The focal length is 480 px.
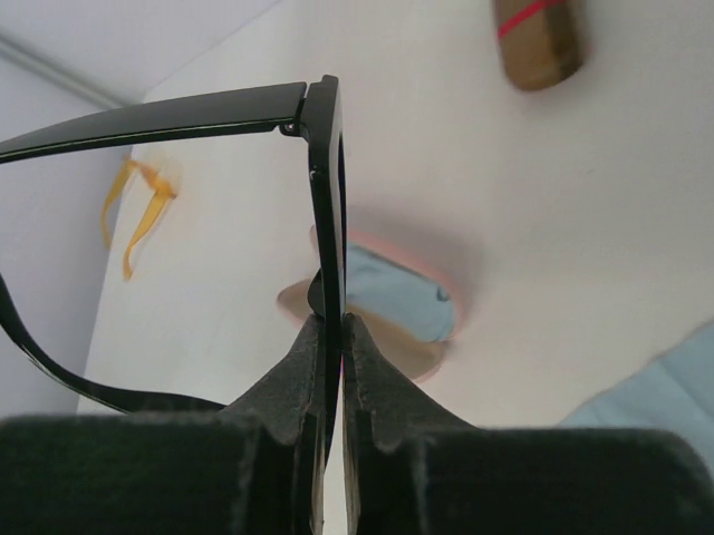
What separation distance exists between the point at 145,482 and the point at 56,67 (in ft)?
3.154

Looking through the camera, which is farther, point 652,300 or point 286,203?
point 286,203

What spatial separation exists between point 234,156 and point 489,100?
0.341m

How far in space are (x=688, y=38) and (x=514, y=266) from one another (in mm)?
183

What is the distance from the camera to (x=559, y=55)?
1.096 ft

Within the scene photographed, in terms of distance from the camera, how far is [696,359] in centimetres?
26.5

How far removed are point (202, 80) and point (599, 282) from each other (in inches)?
25.52

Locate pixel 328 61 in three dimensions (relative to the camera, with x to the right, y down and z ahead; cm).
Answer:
(-3.3, -23.5, 54.5)

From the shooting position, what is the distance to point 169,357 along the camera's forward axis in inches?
22.63

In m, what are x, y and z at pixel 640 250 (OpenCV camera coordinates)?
(0.174, -0.011, 0.298)

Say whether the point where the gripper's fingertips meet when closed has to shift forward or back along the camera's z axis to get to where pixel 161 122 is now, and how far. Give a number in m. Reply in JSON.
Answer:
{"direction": "back", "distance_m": 0.044}

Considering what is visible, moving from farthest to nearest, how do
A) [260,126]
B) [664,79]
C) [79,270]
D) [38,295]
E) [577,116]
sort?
[79,270]
[38,295]
[577,116]
[664,79]
[260,126]

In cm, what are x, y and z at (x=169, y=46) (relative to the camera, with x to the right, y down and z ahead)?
(-29.5, -34.7, 73.7)

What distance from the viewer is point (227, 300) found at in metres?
0.537

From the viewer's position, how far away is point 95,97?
83.0 cm

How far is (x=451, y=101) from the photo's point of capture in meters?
0.420

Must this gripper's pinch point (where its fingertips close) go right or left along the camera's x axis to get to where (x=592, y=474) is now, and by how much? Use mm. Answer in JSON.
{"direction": "right", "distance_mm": 22}

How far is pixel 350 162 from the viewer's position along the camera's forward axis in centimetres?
47.6

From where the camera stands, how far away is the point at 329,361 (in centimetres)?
10.3

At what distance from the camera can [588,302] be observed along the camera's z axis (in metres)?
0.308

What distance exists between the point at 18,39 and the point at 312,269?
0.668 m

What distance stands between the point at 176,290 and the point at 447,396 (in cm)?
39.7

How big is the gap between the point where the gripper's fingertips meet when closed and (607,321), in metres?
0.220

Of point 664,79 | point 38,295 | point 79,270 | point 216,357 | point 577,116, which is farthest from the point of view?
point 79,270

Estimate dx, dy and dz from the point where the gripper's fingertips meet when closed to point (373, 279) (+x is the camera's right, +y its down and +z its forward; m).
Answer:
(0.020, -0.008, 0.240)

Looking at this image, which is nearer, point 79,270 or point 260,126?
point 260,126

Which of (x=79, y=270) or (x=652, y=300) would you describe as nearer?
(x=652, y=300)
